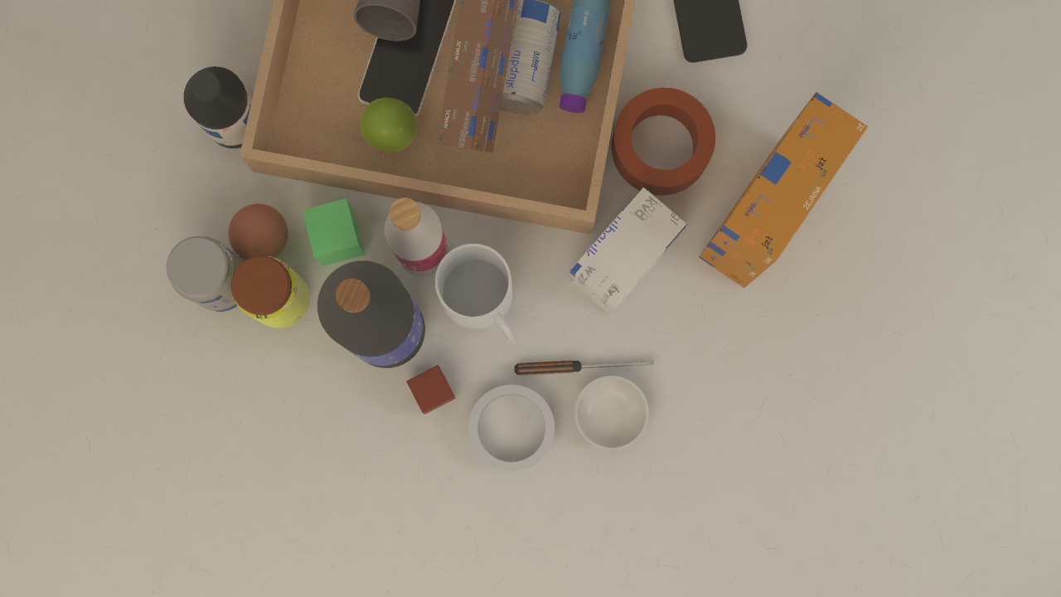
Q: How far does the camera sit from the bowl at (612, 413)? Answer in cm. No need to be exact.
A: 154 centimeters, roughly.
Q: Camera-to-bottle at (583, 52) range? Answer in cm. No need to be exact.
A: Roughly 154 centimeters from the viewpoint.
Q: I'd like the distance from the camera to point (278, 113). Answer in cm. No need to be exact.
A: Roughly 158 centimeters from the viewpoint.
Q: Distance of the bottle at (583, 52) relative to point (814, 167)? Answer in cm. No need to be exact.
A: Around 32 centimeters, point to point.
